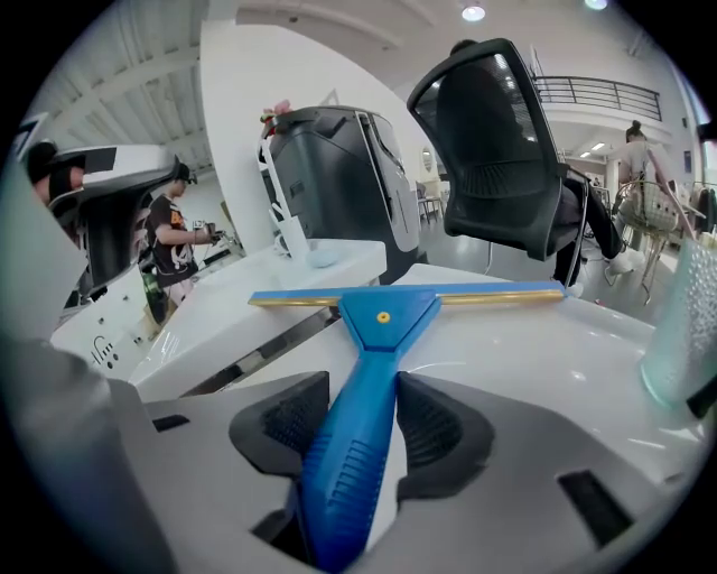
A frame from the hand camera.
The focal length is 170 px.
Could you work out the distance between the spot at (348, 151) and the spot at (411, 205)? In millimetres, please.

484 mm

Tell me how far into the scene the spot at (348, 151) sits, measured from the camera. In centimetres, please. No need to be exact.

62 cm

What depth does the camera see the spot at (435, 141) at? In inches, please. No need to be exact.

21 in

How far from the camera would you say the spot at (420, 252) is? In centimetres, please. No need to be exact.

107 cm

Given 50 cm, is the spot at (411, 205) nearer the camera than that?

no

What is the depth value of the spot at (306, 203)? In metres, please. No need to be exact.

0.68 m

